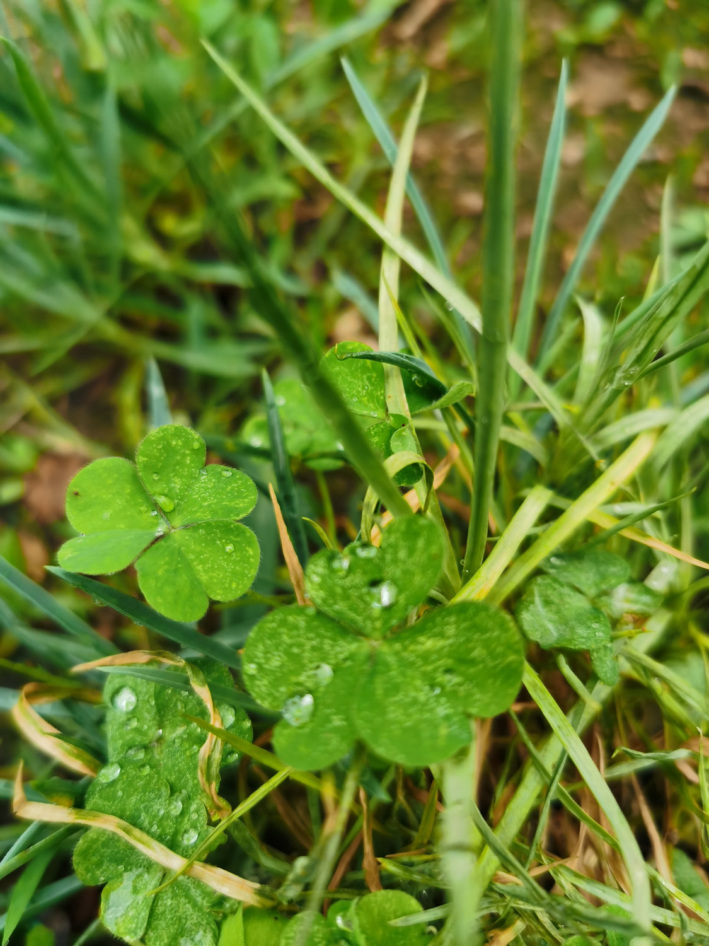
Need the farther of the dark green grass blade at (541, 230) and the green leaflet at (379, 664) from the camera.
the dark green grass blade

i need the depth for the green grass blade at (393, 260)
It's about 10.0 cm away.

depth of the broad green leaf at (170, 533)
That's 9.2 cm.

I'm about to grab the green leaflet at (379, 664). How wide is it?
Around 2.9 cm, I'd say.

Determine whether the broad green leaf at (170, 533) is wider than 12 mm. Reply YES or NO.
YES

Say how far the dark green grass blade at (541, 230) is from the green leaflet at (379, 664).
About 6.7 cm, straight-line.

